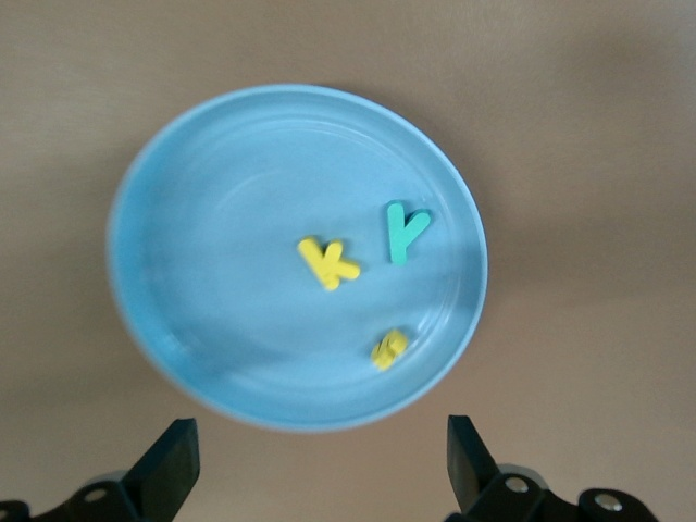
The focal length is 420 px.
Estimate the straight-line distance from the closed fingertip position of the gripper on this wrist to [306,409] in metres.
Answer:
0.10

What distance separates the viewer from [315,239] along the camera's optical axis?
0.23 m

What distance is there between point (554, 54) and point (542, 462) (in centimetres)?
26.6

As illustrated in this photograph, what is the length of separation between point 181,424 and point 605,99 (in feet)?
0.78

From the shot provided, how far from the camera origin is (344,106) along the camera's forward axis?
194 millimetres

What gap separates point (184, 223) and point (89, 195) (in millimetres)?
56

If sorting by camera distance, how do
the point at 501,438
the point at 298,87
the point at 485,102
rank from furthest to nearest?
1. the point at 501,438
2. the point at 485,102
3. the point at 298,87

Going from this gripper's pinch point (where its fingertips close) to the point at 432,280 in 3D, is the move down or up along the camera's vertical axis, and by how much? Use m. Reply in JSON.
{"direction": "up", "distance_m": 0.054}

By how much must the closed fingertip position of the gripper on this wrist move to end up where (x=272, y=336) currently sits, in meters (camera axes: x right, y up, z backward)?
(-0.038, 0.019, -0.092)

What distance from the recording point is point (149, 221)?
21.9cm

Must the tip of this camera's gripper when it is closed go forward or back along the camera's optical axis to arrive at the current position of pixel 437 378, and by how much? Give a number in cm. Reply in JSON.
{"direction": "forward", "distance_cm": 7.8}

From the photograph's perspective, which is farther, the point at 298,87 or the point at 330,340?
the point at 330,340

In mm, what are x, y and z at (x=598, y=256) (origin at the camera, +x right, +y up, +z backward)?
(142, 6, -240)

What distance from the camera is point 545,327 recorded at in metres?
0.26

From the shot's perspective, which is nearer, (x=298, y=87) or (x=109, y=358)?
(x=298, y=87)

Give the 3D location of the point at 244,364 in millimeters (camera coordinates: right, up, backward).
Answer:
(-66, -61, -261)

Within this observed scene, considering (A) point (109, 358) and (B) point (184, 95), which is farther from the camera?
(A) point (109, 358)

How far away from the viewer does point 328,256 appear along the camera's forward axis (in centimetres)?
23.0

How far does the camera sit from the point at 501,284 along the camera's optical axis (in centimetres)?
24.8

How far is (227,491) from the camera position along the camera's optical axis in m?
0.32

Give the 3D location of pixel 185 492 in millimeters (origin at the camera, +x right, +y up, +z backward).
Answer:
(-55, -75, -139)

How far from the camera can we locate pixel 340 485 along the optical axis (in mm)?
312

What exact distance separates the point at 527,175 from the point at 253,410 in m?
0.21

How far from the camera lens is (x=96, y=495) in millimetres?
102

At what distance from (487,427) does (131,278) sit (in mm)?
245

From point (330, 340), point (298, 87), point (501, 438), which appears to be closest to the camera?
point (298, 87)
